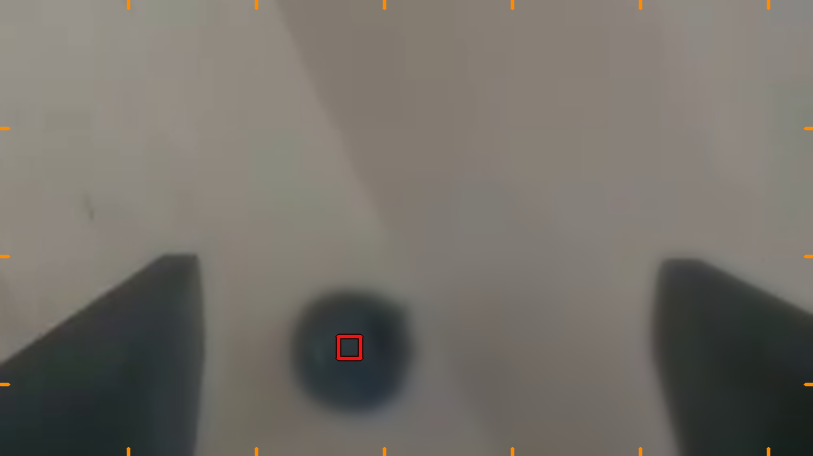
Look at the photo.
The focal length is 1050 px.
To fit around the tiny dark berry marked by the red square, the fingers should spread 16mm.
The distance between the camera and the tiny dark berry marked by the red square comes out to 138mm.
